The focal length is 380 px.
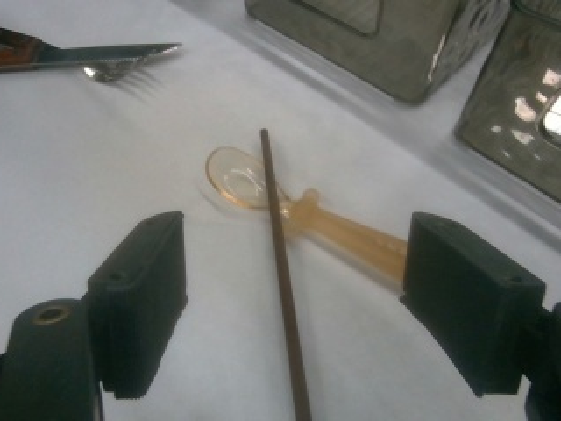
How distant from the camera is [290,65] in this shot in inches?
9.92

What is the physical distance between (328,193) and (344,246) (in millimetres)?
34

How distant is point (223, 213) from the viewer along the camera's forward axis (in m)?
0.198

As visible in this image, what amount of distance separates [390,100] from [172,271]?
0.618ft

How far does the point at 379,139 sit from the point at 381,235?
6.8 cm

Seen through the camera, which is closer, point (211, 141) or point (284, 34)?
point (211, 141)

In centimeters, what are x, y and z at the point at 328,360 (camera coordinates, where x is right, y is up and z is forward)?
(2.0, -6.3, 16.1)

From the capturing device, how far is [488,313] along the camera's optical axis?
0.073 m

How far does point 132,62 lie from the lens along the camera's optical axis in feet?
0.842

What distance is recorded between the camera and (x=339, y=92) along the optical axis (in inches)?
9.39

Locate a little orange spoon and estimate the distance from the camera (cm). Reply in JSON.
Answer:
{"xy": [311, 214], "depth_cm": 18.8}

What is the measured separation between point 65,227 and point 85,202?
1.7 centimetres

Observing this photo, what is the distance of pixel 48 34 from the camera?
11.16 inches

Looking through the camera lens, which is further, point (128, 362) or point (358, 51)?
point (358, 51)

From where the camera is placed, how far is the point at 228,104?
0.237 metres

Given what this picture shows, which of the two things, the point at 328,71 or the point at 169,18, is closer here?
the point at 328,71

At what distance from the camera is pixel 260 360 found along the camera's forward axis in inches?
6.37

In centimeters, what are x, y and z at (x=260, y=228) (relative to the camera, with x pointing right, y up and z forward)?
(-1.0, -0.9, 19.3)
